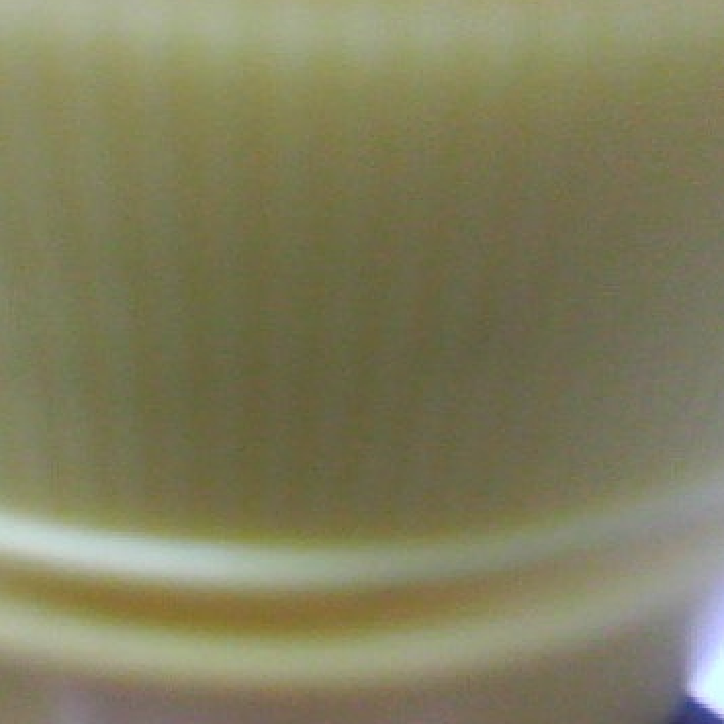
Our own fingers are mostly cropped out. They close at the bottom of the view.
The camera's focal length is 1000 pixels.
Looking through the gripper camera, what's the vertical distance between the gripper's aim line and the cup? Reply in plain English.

Estimate: 4.3 centimetres up.

